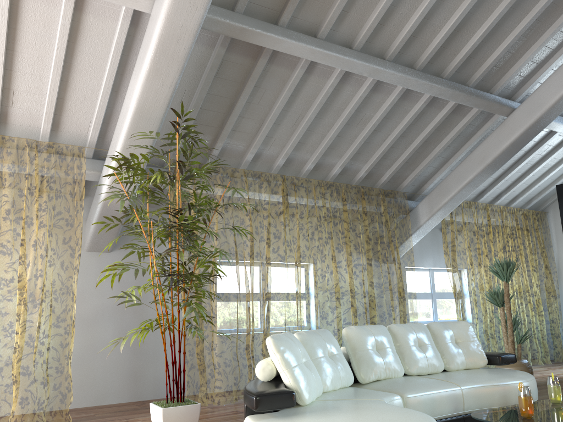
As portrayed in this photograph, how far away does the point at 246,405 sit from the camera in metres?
2.58

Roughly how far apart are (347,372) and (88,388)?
3144mm

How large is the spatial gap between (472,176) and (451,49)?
1.82 meters

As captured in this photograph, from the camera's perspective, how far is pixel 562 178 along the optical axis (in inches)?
317

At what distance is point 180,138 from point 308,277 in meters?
6.95

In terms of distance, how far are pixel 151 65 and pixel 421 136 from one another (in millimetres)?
3723

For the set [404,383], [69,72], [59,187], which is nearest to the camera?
[404,383]

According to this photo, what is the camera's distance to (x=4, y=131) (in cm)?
458

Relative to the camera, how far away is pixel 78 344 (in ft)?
17.2

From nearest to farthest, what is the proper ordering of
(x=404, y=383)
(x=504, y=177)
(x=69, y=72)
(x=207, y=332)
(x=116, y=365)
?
1. (x=404, y=383)
2. (x=69, y=72)
3. (x=116, y=365)
4. (x=504, y=177)
5. (x=207, y=332)

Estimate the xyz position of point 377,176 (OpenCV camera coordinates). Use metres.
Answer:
(1.33, -0.48, 6.74)

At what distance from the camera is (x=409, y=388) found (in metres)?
3.36

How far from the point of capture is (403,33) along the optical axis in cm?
479

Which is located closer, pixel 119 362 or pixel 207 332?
pixel 119 362

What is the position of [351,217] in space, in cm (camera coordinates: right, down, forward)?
(152, 14, 1059)

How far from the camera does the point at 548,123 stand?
18.9 feet

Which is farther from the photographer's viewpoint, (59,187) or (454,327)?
(59,187)

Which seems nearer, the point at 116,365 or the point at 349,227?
the point at 116,365

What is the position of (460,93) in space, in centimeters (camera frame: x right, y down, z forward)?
(198, -131, 540)

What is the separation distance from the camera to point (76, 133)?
15.8 ft

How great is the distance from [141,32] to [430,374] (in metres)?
3.74

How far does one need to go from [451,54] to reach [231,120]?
2.48 m

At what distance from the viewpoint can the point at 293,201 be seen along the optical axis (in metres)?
11.1
